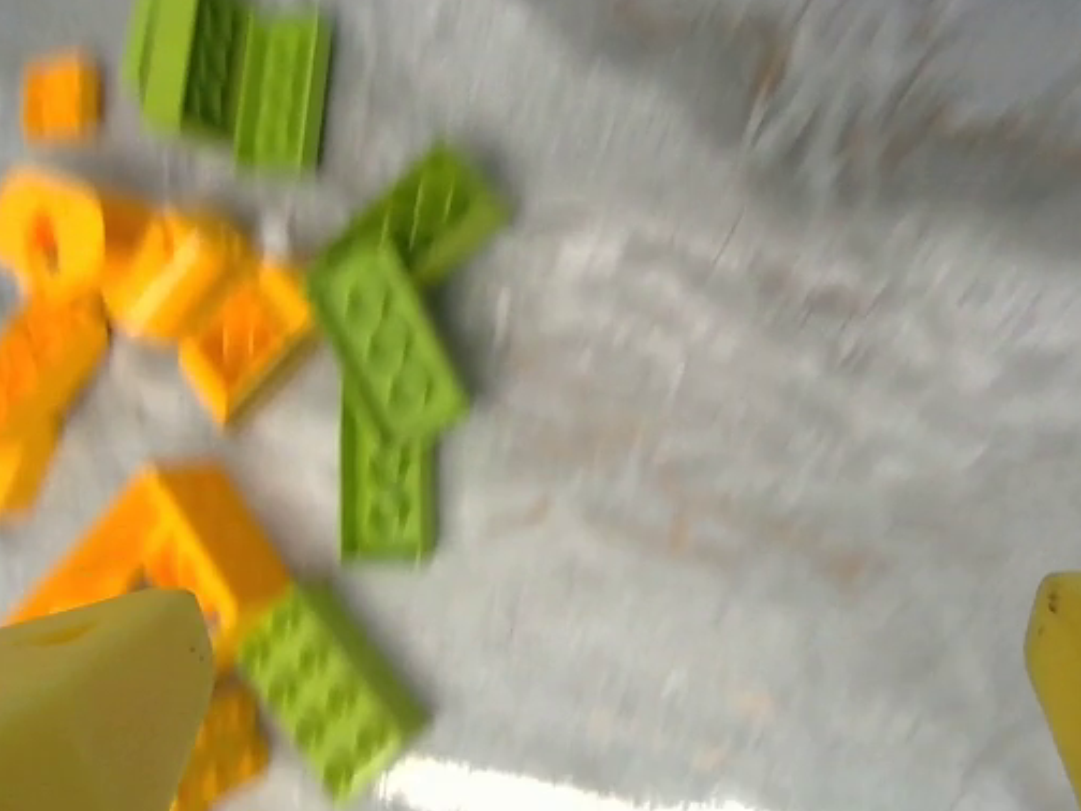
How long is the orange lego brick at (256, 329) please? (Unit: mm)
55 millimeters
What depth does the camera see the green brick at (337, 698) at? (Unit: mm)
268 millimeters
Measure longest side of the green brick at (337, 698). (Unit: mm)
63 millimeters
